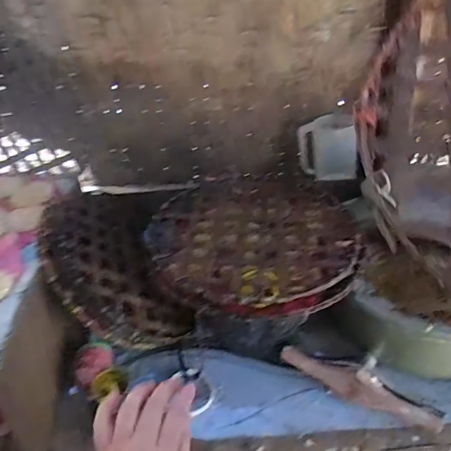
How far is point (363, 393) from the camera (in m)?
0.720
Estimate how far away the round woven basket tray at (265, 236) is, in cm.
79.2
